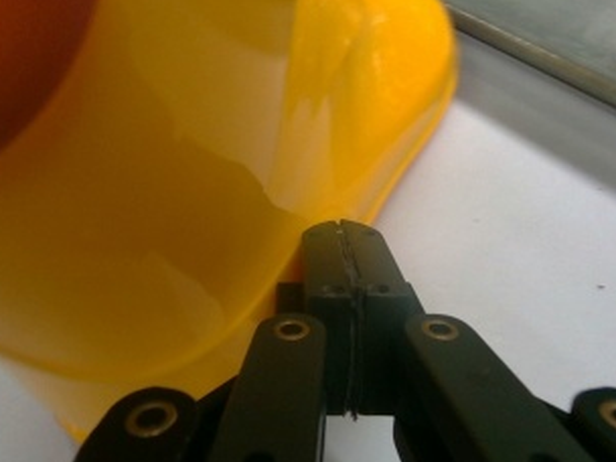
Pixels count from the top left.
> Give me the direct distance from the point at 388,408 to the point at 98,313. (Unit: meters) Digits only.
0.093
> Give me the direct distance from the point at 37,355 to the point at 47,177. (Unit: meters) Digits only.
0.086
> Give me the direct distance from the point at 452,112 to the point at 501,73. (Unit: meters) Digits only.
0.035
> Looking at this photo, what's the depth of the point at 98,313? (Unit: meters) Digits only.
0.130
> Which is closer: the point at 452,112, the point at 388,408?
point at 388,408
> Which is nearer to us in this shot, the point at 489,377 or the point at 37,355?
point at 489,377
